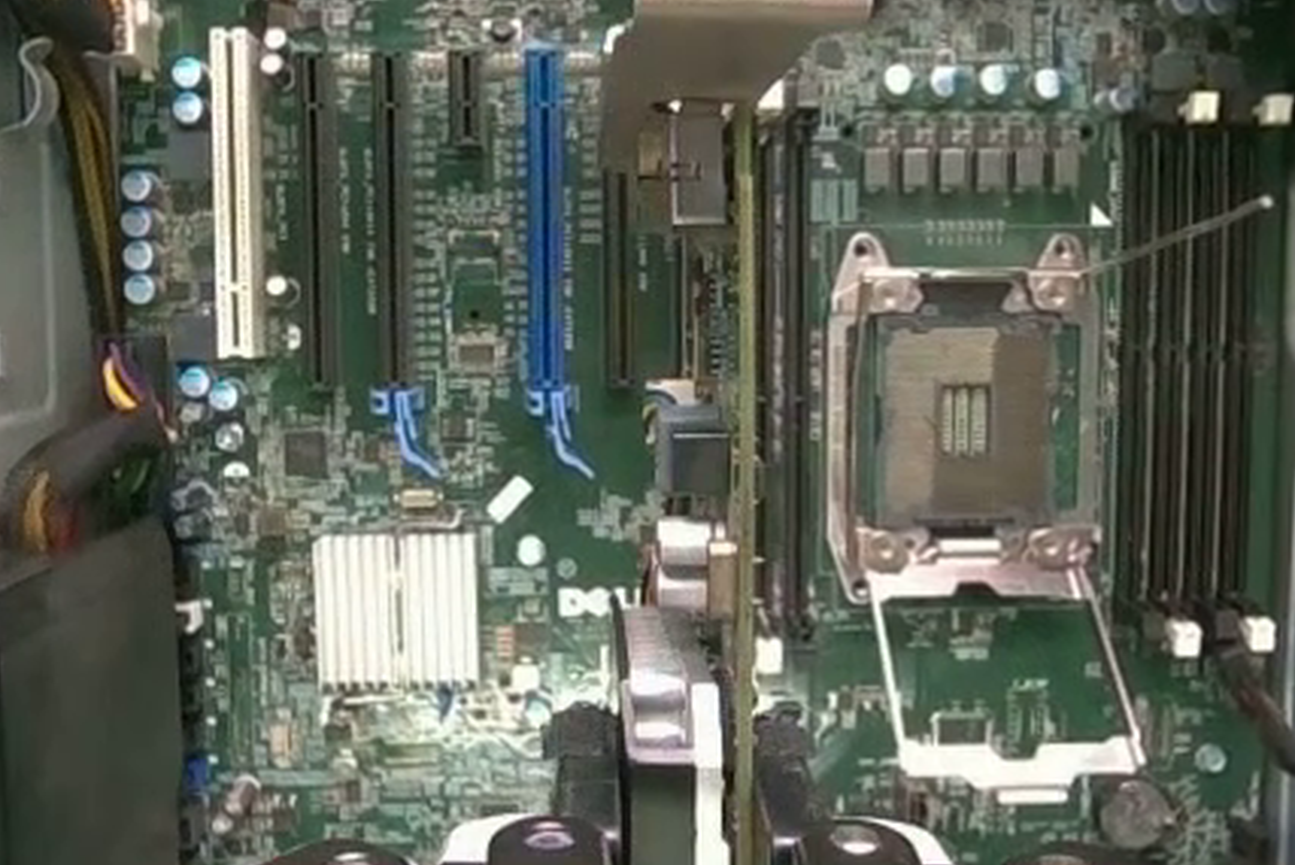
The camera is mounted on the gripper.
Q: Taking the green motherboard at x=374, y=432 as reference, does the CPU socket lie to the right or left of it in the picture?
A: right
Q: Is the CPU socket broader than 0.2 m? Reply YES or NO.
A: NO
